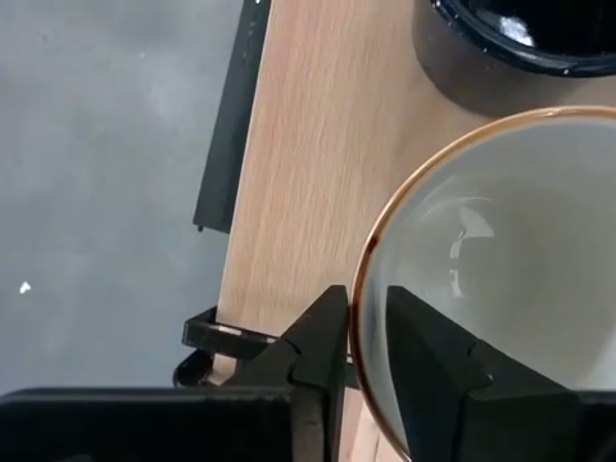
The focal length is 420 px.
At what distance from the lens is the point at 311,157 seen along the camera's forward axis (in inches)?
8.00

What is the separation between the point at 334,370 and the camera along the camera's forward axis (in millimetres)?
67

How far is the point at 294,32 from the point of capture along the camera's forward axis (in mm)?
203

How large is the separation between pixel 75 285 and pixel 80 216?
0.629 feet

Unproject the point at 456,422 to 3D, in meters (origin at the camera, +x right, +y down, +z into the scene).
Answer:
(0.023, 0.029, 0.061)

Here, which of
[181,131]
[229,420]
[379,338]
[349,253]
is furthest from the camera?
[181,131]

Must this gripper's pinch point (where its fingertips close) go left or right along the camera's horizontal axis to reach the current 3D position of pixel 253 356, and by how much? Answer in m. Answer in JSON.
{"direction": "left", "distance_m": 0.042}

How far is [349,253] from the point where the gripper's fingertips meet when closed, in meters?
0.093

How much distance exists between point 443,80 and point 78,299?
123.3cm

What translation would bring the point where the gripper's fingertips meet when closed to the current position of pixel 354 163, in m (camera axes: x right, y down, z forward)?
(0.005, -0.052, 0.090)

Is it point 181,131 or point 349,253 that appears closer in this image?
point 349,253

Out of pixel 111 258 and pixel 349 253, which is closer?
pixel 349 253

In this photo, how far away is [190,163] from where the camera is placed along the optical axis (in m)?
1.090

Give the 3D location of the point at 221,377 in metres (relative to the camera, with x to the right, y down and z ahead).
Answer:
(-0.074, 0.127, 0.362)

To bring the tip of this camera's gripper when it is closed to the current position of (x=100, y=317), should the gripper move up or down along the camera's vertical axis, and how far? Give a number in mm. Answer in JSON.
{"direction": "down", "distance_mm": 216}

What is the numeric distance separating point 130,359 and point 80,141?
0.605 m

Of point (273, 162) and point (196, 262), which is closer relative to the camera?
point (273, 162)

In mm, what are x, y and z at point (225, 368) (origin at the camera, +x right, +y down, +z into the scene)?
(-71, 119, 363)

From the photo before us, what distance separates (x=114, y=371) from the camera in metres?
1.162

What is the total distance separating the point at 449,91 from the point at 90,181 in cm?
116.5

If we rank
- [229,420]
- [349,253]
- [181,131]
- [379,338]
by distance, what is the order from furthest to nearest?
[181,131] > [349,253] > [379,338] > [229,420]

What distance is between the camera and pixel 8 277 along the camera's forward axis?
122.6 centimetres

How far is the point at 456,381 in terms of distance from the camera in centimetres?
6.1

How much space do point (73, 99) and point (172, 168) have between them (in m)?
0.348

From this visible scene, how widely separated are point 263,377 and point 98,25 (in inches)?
52.71

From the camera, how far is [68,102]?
1163 mm

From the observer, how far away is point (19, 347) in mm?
1227
